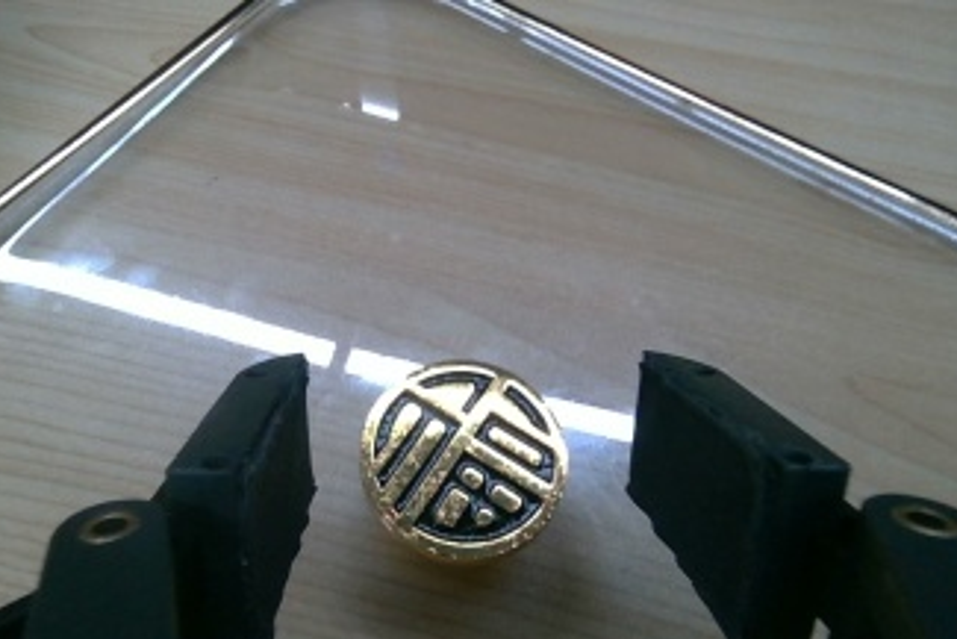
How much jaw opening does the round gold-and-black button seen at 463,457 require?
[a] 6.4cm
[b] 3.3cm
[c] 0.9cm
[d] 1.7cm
b
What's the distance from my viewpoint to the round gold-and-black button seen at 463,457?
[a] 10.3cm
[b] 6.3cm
a
